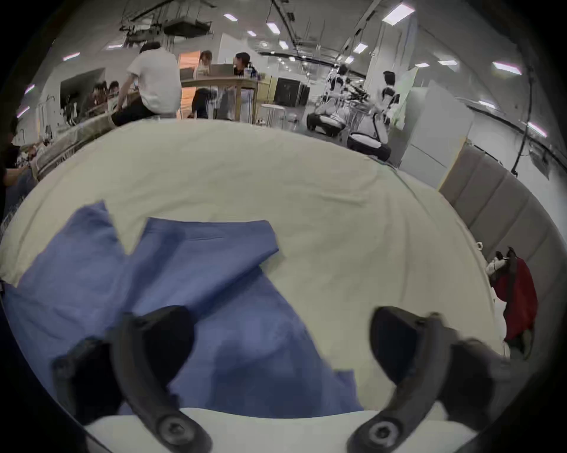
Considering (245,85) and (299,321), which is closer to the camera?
(299,321)

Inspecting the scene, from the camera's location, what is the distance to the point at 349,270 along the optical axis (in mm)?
205

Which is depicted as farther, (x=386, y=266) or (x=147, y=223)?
(x=386, y=266)

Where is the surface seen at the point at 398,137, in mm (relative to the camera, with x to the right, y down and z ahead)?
(2103, -1637, 2317)

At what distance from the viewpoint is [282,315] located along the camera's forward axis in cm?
14.5

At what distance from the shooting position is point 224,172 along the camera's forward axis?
0.319 m

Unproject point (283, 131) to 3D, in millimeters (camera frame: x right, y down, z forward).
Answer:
(-2, -417, 662)

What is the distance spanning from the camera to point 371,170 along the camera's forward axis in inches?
21.12

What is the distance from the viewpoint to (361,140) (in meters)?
2.130

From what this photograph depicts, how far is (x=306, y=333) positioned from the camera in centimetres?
13.9

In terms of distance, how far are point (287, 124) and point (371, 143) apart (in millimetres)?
1840

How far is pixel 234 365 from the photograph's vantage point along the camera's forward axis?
4.14 inches

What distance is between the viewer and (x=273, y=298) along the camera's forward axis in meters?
0.159

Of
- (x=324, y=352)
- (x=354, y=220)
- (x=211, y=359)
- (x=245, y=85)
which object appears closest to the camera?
(x=211, y=359)

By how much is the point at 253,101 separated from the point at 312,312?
2231mm

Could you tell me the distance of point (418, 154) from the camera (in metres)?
1.974

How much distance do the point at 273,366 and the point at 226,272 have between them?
100mm

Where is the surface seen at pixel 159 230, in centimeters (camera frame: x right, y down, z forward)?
(-16.2, 0.5, 18.2)

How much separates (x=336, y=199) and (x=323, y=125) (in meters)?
3.171

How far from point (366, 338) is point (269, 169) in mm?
356

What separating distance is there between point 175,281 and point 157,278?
24mm

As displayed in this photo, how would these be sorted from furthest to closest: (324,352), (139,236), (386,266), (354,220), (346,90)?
(346,90) > (354,220) > (386,266) > (139,236) > (324,352)
